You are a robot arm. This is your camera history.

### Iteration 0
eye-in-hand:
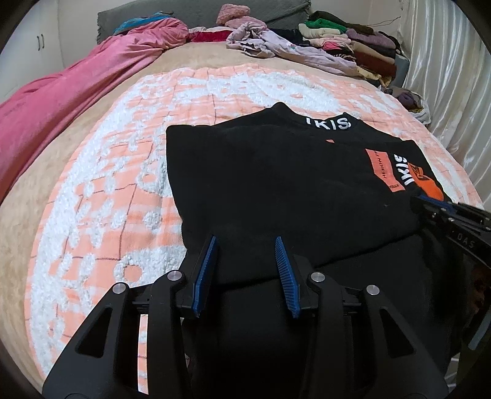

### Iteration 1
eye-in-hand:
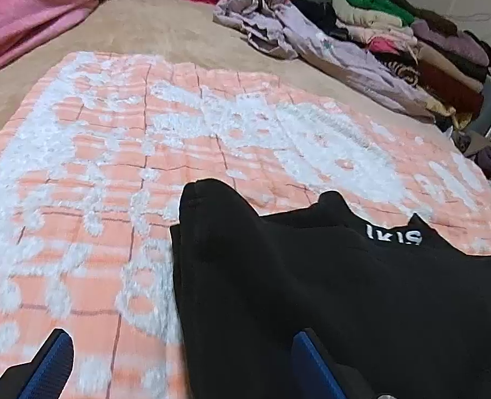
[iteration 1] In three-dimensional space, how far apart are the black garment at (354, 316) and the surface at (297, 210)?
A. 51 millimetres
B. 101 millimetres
B
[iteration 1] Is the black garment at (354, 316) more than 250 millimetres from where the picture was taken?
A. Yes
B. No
B
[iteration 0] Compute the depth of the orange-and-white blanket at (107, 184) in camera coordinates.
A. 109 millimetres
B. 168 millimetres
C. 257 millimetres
B
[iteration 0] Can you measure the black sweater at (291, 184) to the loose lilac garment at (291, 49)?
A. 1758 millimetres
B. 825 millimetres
B
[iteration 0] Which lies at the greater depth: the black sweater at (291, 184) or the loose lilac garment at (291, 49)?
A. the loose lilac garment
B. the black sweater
A
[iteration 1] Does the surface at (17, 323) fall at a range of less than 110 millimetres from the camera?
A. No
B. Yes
A
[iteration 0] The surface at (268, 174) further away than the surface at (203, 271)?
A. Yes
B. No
A
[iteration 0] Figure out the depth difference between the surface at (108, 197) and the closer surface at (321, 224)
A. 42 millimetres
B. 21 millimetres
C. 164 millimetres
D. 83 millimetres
B
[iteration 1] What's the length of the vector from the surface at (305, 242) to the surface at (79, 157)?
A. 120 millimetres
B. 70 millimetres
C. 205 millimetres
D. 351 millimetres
C
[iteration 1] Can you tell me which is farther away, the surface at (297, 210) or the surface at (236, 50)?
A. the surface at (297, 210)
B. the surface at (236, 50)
B
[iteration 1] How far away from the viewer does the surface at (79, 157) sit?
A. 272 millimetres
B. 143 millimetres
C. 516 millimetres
A
